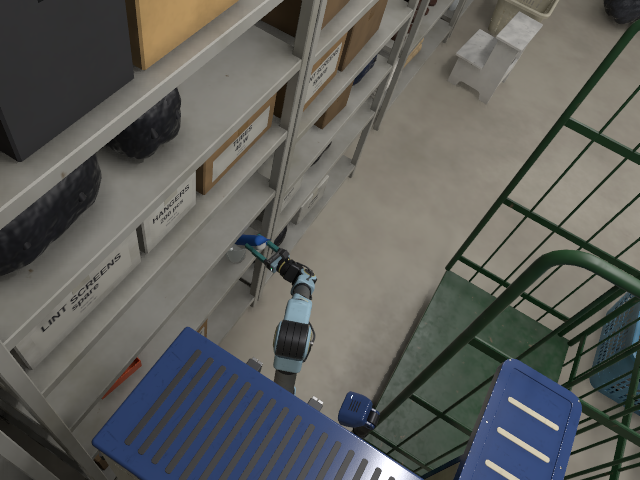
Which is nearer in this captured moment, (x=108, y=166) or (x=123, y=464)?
(x=123, y=464)

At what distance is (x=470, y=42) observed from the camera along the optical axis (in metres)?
3.835

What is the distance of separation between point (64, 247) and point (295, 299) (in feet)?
2.439

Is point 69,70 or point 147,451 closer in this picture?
point 69,70

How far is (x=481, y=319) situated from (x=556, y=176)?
2708 millimetres

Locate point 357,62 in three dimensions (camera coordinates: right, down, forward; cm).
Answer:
(14.2, -67.4, 205.9)

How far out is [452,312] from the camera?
267.0cm

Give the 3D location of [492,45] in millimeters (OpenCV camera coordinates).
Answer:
(1231, -1388, 3867)

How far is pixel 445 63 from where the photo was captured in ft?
13.322

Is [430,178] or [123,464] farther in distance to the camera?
[430,178]

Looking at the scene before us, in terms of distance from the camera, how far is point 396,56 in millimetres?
2524

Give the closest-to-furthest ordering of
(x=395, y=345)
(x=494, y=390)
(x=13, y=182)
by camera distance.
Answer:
(x=13, y=182) → (x=494, y=390) → (x=395, y=345)

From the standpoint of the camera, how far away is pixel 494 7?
4613 mm

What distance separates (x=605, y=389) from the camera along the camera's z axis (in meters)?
2.754

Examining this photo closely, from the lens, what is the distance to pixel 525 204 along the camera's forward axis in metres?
3.427

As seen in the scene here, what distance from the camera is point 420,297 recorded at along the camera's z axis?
290.6 cm

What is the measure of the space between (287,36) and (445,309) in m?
1.622

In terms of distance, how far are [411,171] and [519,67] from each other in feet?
5.142

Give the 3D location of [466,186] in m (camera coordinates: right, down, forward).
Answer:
(0.923, -0.337, 3.414)

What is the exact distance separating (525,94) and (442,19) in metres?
0.940

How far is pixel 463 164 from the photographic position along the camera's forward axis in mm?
3516

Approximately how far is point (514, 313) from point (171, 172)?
2.108 m

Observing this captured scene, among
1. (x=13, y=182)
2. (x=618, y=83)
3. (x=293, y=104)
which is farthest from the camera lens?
(x=618, y=83)
